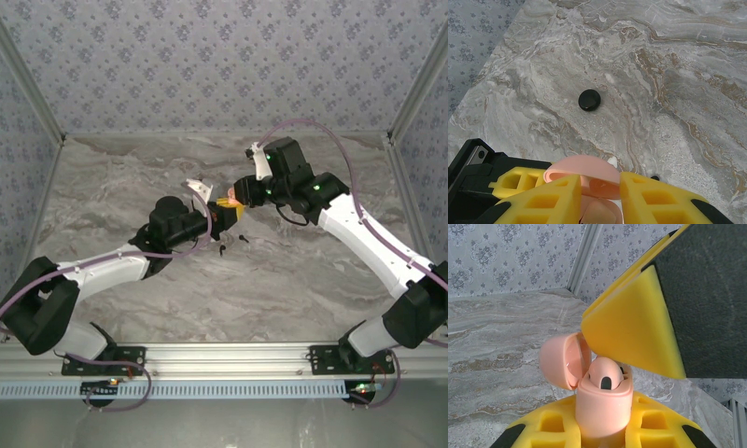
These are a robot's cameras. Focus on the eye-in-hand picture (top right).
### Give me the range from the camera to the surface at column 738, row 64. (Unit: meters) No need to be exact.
About 0.32 meters.

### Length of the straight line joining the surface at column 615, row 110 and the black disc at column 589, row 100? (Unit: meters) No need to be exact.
About 0.06 meters.

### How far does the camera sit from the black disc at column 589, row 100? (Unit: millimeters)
About 381 millimeters.

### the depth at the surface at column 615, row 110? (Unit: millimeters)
About 373 millimeters.

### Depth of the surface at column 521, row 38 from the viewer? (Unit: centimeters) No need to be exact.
About 56 centimeters.

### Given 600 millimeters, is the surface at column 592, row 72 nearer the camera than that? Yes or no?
Yes.

